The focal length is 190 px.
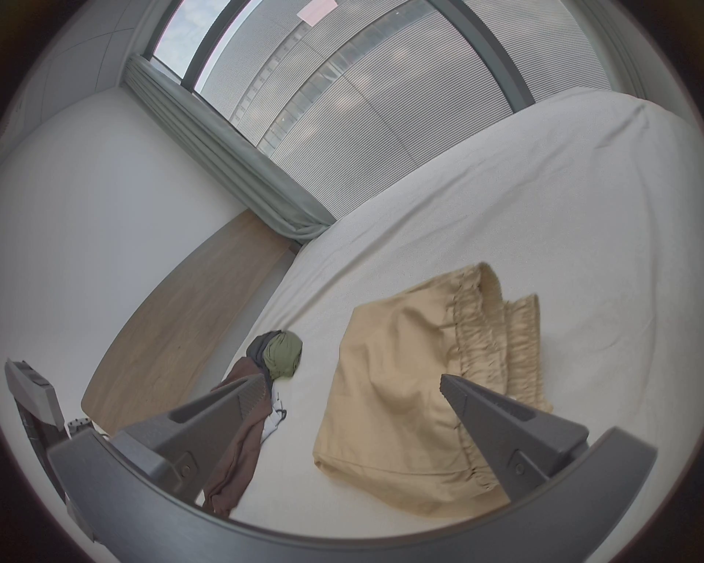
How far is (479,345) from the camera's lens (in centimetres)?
12.3

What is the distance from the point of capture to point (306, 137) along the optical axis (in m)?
0.945

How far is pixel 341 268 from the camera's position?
1.761 feet

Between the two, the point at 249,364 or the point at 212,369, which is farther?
the point at 212,369

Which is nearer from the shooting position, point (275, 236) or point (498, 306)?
point (498, 306)

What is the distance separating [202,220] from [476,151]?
4.499 feet

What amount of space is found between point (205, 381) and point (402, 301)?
0.895 metres

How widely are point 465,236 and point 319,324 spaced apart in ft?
1.152

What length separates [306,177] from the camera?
111.0 cm

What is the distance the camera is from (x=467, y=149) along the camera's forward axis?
567mm

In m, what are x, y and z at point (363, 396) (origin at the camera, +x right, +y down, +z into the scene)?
(0.012, 0.122, 0.184)

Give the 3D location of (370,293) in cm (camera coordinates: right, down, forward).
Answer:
(3.8, 2.3, 37.6)

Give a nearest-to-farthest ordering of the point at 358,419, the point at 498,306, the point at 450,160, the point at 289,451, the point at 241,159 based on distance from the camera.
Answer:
1. the point at 498,306
2. the point at 358,419
3. the point at 289,451
4. the point at 450,160
5. the point at 241,159

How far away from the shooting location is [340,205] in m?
1.198

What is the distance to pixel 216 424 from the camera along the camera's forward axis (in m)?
0.048

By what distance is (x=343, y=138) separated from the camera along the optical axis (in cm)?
92.0

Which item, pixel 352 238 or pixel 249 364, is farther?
pixel 352 238

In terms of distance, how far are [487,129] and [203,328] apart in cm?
155.6

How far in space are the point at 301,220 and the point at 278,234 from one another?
19.6 cm

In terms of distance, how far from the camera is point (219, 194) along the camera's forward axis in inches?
41.01

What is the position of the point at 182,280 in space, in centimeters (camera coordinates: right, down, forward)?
(-80.3, -0.5, 71.8)

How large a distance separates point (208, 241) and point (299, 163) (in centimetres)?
71.8

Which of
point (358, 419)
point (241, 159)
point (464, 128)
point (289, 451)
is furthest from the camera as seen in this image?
point (241, 159)
